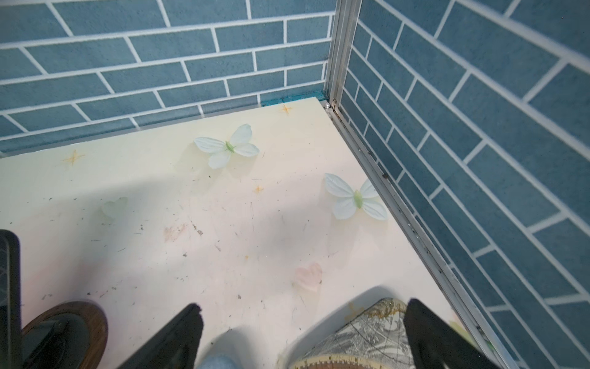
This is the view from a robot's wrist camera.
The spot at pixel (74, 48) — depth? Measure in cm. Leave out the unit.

30.1

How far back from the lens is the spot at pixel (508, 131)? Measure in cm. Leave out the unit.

21.2

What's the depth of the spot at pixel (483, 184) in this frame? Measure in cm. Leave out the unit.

24.9

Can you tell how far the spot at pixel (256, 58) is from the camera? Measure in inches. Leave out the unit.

15.7

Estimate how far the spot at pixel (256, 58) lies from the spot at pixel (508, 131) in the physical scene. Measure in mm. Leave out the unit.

395

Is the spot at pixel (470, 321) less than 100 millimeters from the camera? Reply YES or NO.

NO

